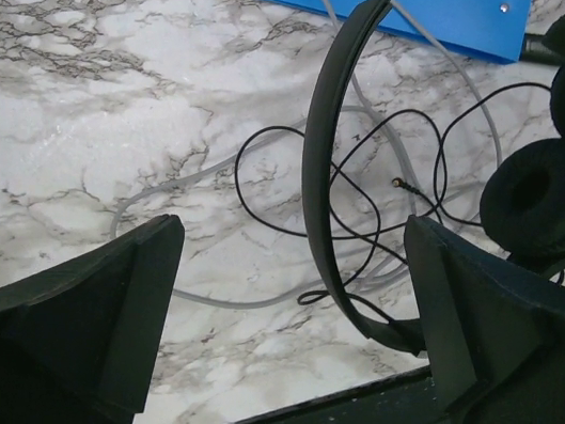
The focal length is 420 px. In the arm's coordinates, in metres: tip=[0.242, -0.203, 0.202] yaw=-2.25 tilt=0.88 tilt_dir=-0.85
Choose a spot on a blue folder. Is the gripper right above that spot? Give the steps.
Blue folder: at (461, 2)
Where the gripper would land: (254, 192)
Offset right in the image ≈ 0.165 m
Offset up in the image ≈ 0.155 m
Image right, in the arm's axes = (cos(yaw), sin(yaw)) = (cos(-2.25), sin(-2.25)) = (-0.628, -0.778)
Image up, in the arm's axes = (-sin(yaw), cos(yaw)) = (0.778, -0.628)
Move = offset right × image right + offset up × image up = 0.165 × (-0.628, -0.778) + 0.155 × (0.778, -0.628) = (0.017, -0.226) m
Target = tip + move = (0.242, -0.203) + (0.017, -0.226) = (0.259, -0.429) m
Length of the move = √(0.017² + (-0.226)²) = 0.227 m
Lined up (within 0.02 m)? 0.227 ≥ 0.02, so no
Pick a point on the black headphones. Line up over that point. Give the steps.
Black headphones: at (556, 202)
Where the gripper would land: (254, 192)
Offset right in the image ≈ 0.137 m
Offset up in the image ≈ 0.004 m
Image right, in the arm's axes = (cos(yaw), sin(yaw)) = (cos(-2.25), sin(-2.25)) = (-0.628, -0.778)
Image up, in the arm's axes = (-sin(yaw), cos(yaw)) = (0.778, -0.628)
Move = offset right × image right + offset up × image up = 0.137 × (-0.628, -0.778) + 0.004 × (0.778, -0.628) = (-0.083, -0.109) m
Target = tip + move = (0.242, -0.203) + (-0.083, -0.109) = (0.159, -0.312) m
Length of the move = √((-0.083)² + (-0.109)²) = 0.137 m
Lined up to begin with (within 0.02 m)? 0.137 ≥ 0.02, so no
